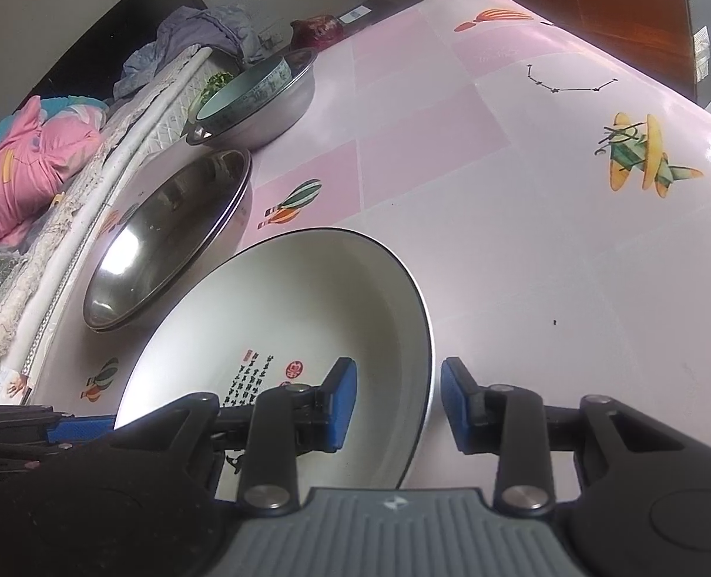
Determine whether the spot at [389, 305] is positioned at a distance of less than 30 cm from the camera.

Yes

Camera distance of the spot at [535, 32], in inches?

13 in

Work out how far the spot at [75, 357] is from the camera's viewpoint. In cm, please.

37 cm

